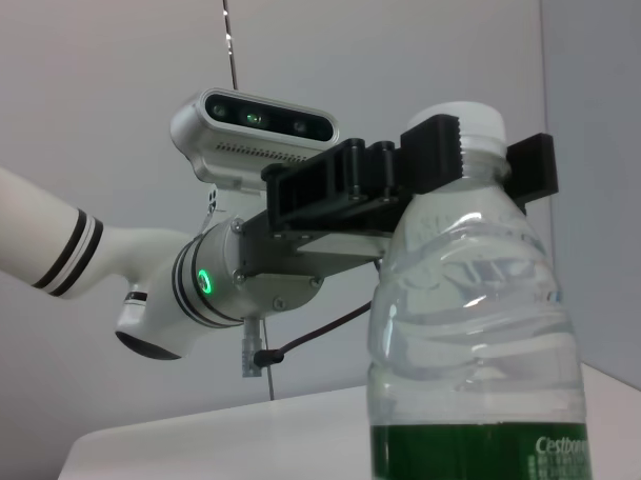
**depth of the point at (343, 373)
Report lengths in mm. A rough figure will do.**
777 mm

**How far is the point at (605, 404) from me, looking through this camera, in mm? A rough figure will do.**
645 mm

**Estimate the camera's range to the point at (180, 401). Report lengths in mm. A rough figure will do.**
739 mm

